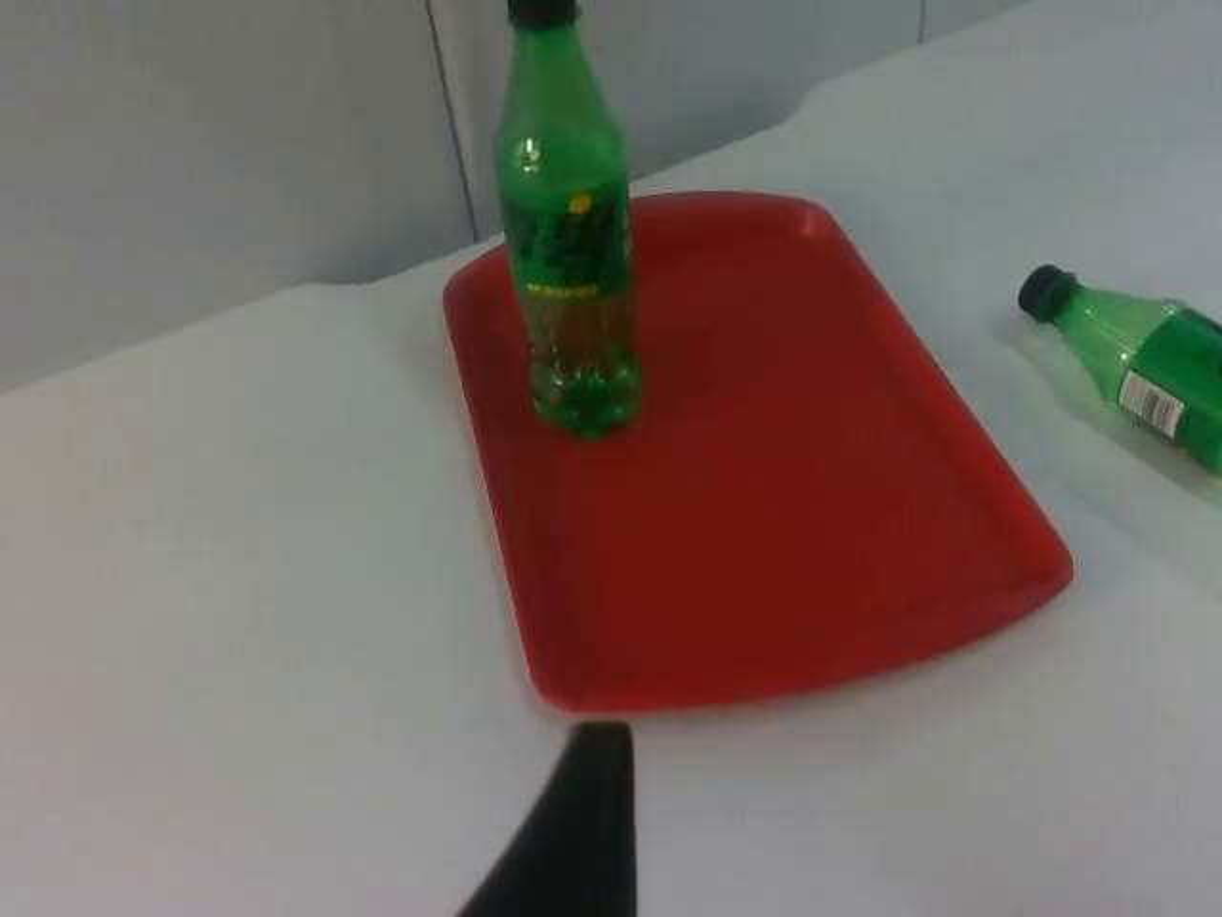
The breadth of the dark green label at column 569, row 253 is about 0.058m.
The dark green label at column 569, row 253 sits 0.550m from the camera.
Along the camera's viewing axis, the red tray is 0.589m out.
Measured point to point, the red tray at column 804, row 520 and the dark green label at column 569, row 253 are 0.177m apart.
